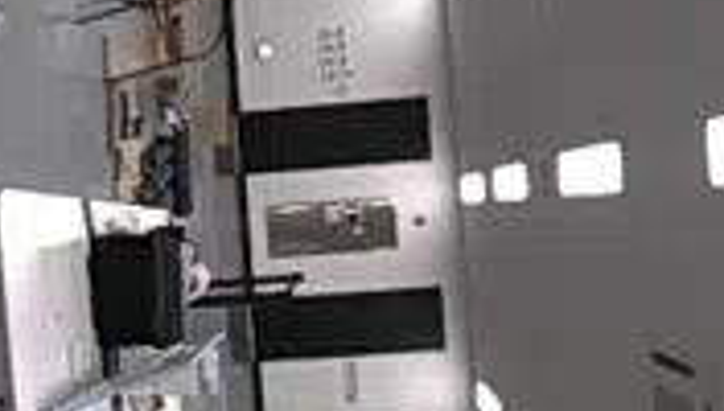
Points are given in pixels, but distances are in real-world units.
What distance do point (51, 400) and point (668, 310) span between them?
3.572 meters

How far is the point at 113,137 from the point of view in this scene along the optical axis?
449.1cm

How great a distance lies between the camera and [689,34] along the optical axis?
3873mm

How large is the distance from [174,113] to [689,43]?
3159mm

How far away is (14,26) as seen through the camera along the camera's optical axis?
10.998ft

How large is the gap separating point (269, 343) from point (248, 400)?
63.3 centimetres

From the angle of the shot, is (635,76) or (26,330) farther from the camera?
(635,76)

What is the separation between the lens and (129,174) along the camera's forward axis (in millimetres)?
4688

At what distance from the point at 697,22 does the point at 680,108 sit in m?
0.399

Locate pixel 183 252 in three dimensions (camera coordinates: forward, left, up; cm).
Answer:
(174.7, 36.0, -9.5)

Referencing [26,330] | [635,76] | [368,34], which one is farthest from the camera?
[368,34]

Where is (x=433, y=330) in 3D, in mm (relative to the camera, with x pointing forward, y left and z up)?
(9065, -686, -1264)

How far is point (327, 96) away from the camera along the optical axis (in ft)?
29.172

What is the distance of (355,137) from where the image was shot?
29.320ft

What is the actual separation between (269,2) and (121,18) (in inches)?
158.31

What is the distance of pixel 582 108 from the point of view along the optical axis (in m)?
5.299

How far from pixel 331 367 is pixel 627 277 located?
4706 mm

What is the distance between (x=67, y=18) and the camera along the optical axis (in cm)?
403.8

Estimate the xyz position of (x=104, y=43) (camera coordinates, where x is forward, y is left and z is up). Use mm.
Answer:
(4531, 1346, 848)

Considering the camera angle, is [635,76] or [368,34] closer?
[635,76]

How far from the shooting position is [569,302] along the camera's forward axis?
583.5 centimetres

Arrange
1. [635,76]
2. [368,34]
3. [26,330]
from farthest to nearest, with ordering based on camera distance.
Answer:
[368,34]
[635,76]
[26,330]

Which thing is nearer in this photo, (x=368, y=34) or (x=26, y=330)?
(x=26, y=330)
